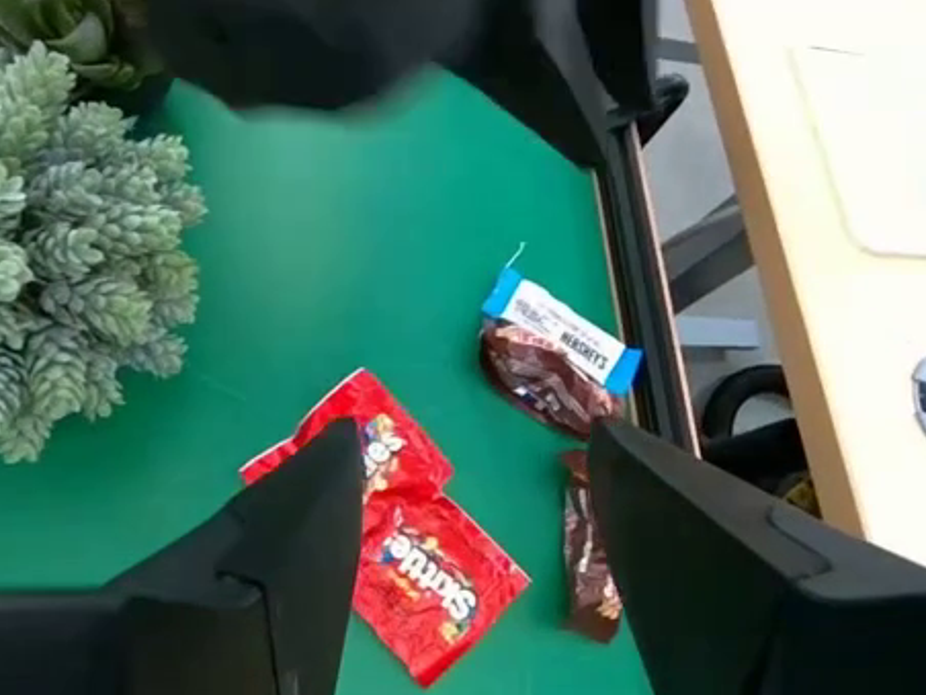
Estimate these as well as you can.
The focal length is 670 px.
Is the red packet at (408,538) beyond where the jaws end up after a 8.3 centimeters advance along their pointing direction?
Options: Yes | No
Yes
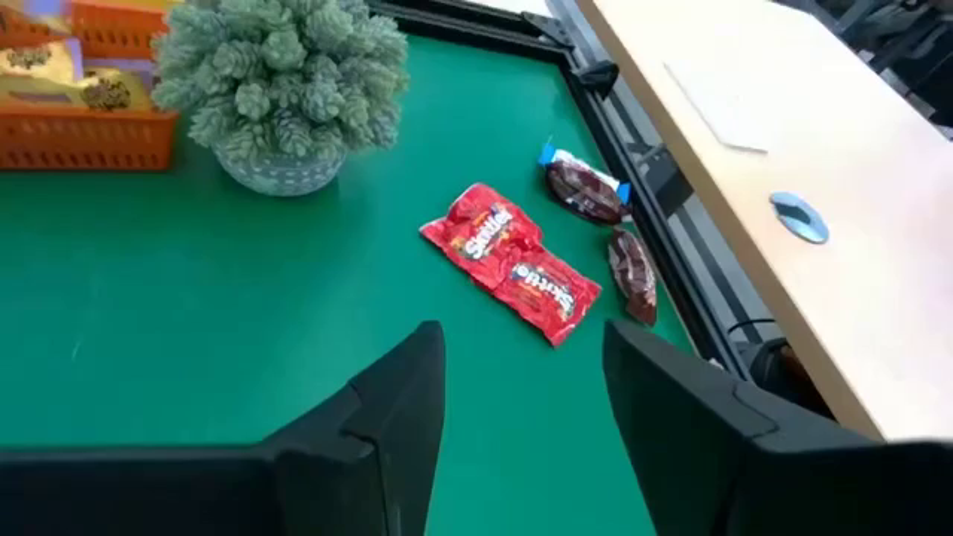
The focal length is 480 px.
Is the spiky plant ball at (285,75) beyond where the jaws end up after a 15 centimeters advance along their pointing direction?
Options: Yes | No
Yes
